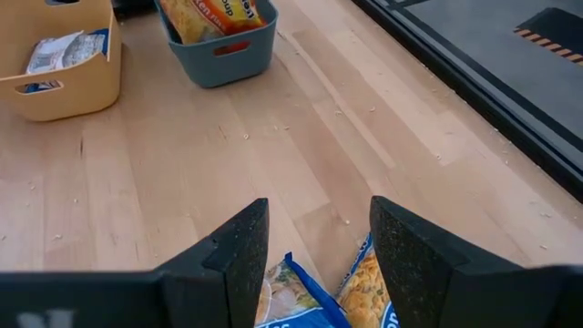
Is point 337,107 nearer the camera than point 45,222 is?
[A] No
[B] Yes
A
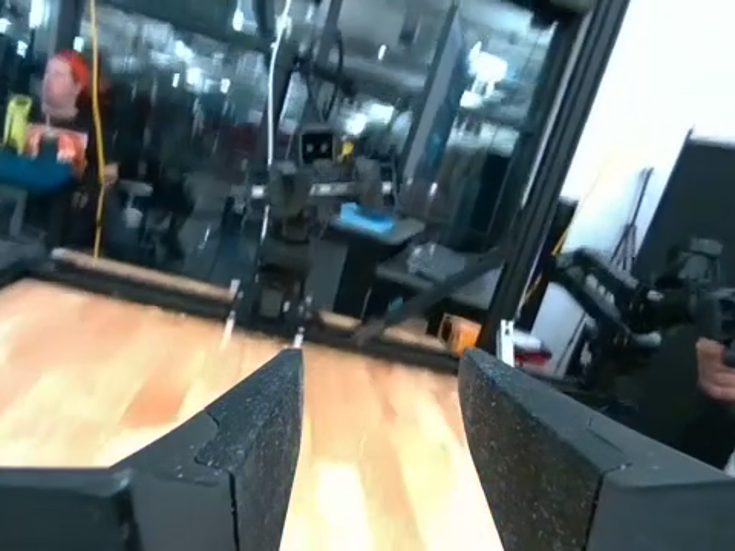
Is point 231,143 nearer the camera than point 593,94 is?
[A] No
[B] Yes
A
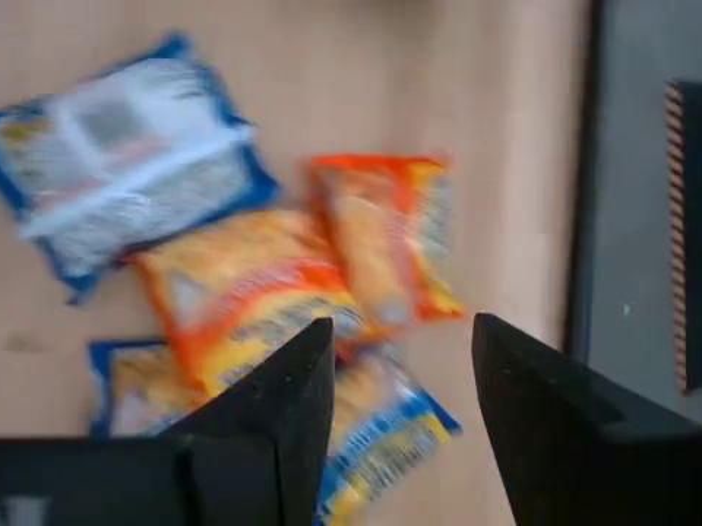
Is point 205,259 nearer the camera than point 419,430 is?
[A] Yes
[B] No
A
